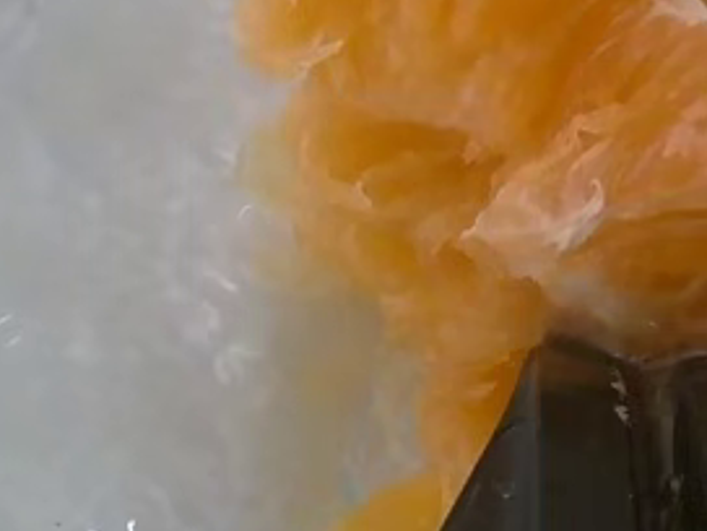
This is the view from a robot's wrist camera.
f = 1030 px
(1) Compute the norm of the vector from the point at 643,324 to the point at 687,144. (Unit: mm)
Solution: 15 mm
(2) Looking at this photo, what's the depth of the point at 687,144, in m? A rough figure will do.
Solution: 0.08 m
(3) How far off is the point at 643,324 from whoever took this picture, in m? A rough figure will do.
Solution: 0.08 m
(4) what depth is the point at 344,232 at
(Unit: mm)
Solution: 106 mm
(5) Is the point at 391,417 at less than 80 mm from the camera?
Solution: nope
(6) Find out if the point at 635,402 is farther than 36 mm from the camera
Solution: yep
